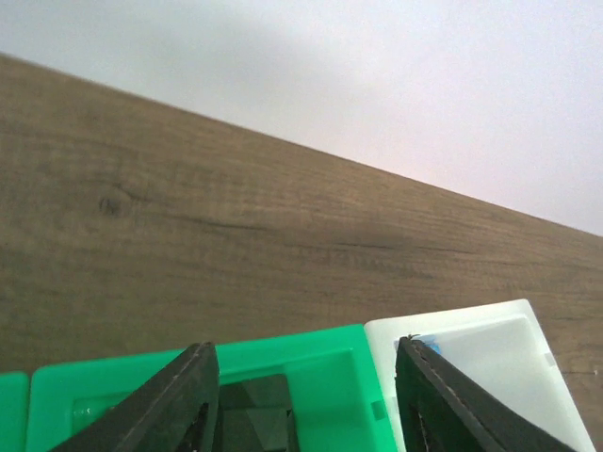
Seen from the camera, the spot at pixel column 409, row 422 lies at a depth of 3.5 in.
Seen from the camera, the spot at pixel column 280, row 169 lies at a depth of 11.3 in.
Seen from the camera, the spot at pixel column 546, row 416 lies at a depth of 8.0 in.
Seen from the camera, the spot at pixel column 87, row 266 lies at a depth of 7.8 in.
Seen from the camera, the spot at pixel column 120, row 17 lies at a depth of 8.7 in.
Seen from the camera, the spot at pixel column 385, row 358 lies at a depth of 6.3 in.
